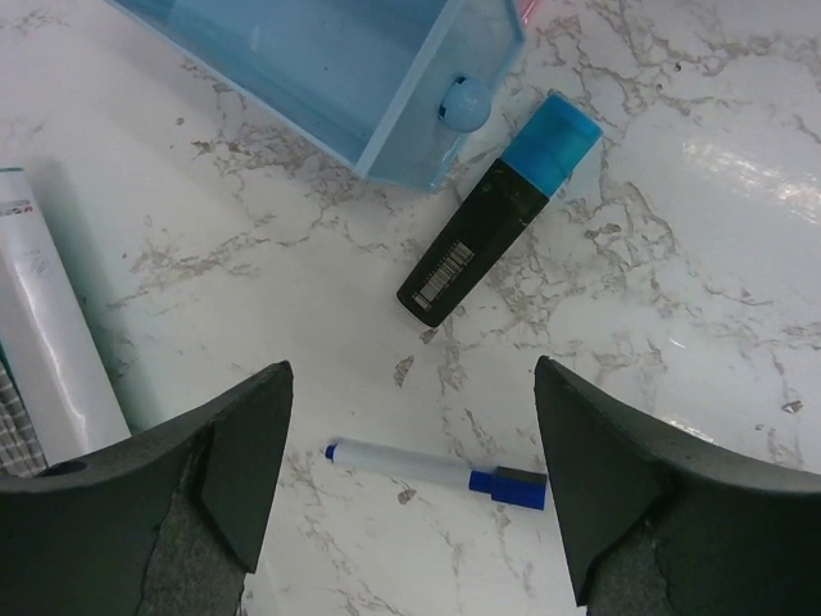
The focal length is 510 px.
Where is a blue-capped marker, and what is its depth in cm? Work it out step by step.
Pixel: (500, 212)
Endpoints: (413, 313), (579, 111)
Size in the image = √((579 − 413)² + (313 − 111)²) = 261 px
Actual size ≈ 10.4 cm
Depth = focal length × actual size ÷ size in the image = 510 × 10.4 ÷ 261 = 20.3 cm
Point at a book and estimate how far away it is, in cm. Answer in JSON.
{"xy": [45, 340], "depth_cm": 24.4}
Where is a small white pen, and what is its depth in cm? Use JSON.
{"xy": [436, 471], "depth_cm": 23.4}
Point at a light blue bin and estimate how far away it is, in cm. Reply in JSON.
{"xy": [338, 80], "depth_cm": 22.9}
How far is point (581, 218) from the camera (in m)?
0.208
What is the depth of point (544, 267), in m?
0.214
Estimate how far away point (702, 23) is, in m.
0.189
